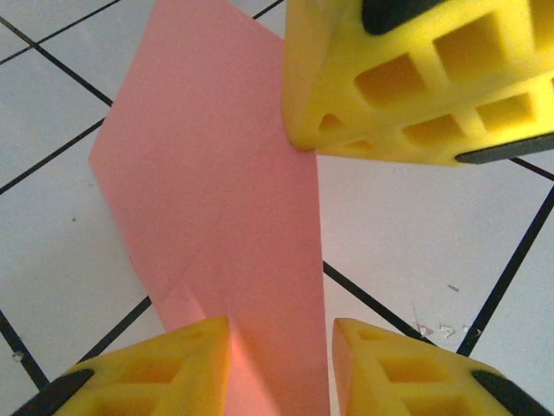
### Okay, the spot at <272, 94> versus the spot at <81, 87>: which one's closer to the camera?
the spot at <272, 94>

### What distance separates the spot at <124, 275> from the spot at <272, 94>?
9.7 cm

### Could you check if the spot at <124, 275> is closer to the camera than 10 cm? Yes or no?
no

### how far away is the spot at <460, 94> from the camera in this shot
5.4 cm

### Next, the distance between the spot at <99, 42> and the spot at <113, 155>.
11.6 cm

### What's the z-distance of the spot at <113, 155> from the camera?
16.2 cm

### What's the depth to the spot at <99, 42>?
22.7 cm

